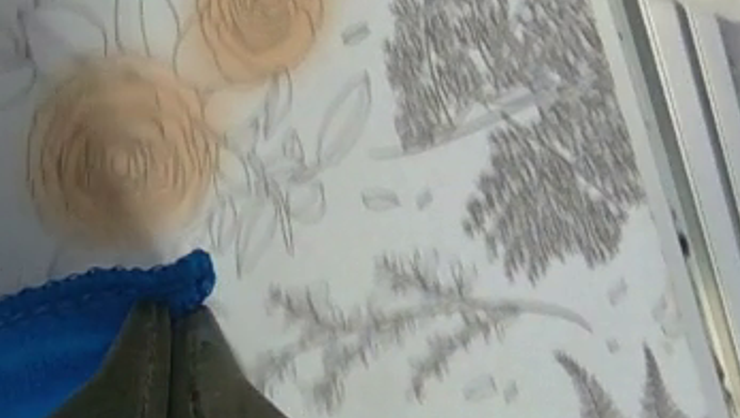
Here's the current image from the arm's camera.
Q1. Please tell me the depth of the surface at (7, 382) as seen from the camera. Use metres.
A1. 0.167

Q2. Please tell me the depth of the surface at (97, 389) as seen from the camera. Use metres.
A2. 0.100

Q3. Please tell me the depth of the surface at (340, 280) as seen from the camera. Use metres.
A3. 0.211

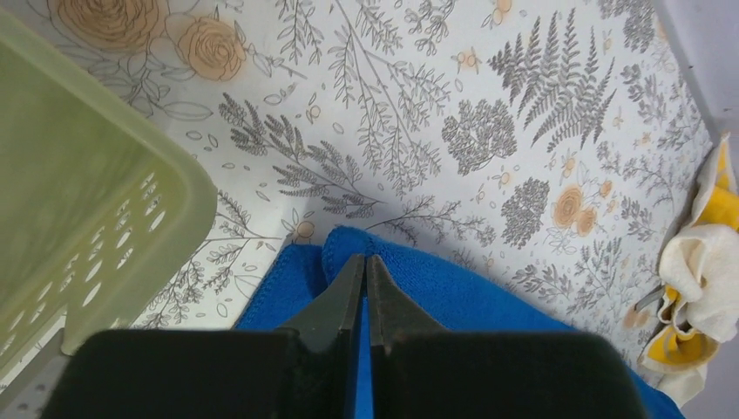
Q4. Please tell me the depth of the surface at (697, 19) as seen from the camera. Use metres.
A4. 0.338

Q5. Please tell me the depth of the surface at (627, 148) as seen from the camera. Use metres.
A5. 0.369

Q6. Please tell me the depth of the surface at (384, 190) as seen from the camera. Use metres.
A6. 0.241

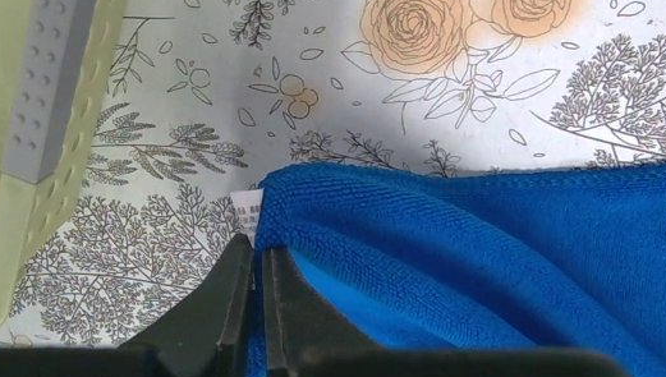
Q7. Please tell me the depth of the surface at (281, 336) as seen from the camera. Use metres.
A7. 0.081

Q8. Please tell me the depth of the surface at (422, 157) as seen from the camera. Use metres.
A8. 0.223

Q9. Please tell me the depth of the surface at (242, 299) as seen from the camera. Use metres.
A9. 0.099

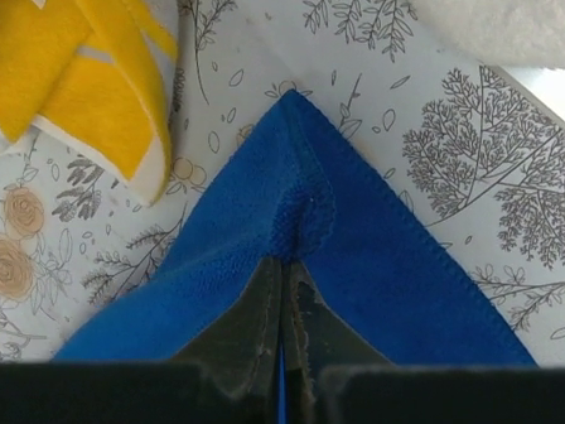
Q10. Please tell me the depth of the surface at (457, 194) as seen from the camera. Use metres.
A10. 0.219

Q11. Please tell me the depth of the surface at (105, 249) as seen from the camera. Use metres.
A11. 0.285

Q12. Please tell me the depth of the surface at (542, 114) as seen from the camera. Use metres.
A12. 0.200

